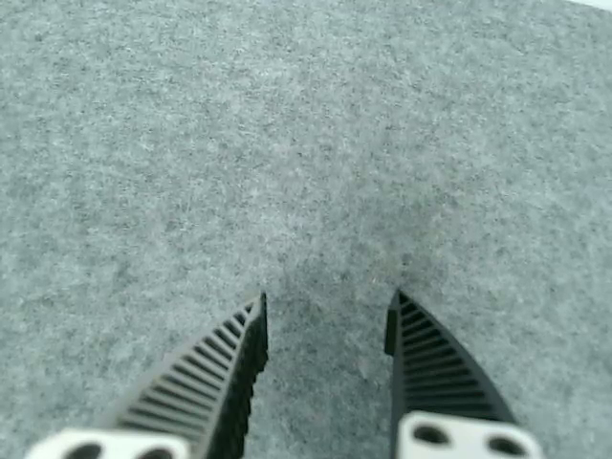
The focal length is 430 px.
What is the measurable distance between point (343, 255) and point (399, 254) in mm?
23

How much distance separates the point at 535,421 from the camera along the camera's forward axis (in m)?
0.17

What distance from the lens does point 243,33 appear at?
20.9cm

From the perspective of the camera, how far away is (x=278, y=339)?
6.70 inches

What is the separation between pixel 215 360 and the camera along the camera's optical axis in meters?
0.10

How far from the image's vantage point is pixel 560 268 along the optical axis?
186 millimetres

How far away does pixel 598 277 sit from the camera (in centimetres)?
18.6

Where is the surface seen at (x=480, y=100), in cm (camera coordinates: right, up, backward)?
(8.7, 5.9, -20.6)

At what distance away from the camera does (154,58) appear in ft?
0.65

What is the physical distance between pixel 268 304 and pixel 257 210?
0.04m

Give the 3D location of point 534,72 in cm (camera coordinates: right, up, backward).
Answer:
(11.5, 7.4, -21.2)

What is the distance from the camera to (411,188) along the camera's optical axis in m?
0.19

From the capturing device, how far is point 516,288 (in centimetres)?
18.1

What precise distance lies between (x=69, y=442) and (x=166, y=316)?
0.10m

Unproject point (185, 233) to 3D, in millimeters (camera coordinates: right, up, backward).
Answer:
(-46, -4, -181)

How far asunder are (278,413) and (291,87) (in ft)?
0.46

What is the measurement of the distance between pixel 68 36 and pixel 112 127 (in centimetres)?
5.3

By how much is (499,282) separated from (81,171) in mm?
178
